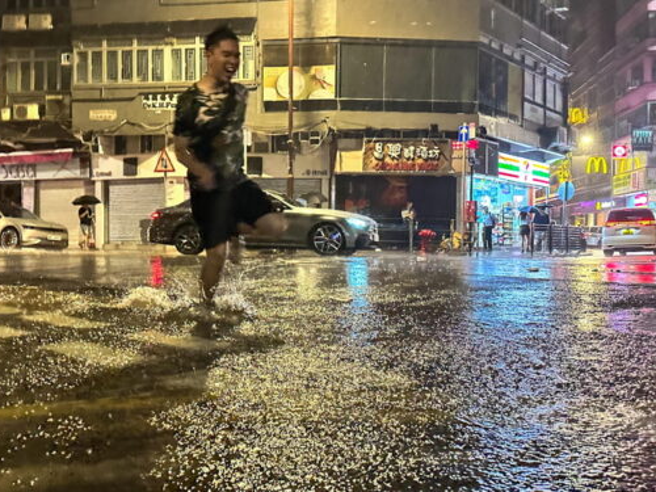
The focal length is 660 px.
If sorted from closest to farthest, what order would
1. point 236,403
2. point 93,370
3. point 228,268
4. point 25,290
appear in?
point 236,403
point 93,370
point 25,290
point 228,268

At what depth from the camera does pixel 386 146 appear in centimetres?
2703

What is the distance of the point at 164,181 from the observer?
28222mm

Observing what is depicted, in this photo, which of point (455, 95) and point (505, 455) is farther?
point (455, 95)

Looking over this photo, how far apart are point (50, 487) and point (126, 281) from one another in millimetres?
5522

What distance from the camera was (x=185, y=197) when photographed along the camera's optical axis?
2792cm

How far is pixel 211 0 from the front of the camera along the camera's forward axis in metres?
27.5

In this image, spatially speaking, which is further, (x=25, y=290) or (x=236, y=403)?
(x=25, y=290)

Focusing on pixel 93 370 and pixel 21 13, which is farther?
pixel 21 13

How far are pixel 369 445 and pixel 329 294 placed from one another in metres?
3.90

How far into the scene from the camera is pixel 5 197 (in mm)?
30941

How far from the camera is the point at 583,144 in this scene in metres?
66.3

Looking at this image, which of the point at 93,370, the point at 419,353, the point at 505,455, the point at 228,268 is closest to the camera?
the point at 505,455

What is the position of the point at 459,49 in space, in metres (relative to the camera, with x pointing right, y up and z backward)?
(5.36, 8.08, -27.69)

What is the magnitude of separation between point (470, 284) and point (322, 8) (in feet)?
72.6

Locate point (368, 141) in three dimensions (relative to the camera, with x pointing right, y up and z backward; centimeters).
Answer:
(160, 427, -2707)

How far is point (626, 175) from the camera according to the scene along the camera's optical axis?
188ft

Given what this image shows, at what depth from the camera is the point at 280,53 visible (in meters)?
27.2

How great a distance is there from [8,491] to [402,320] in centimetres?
312

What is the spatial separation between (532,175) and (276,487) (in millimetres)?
32645

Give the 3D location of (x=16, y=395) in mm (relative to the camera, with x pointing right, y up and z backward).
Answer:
(-1155, -556, -2353)

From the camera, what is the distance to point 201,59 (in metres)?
27.3

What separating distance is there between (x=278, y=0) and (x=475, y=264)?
19259 mm
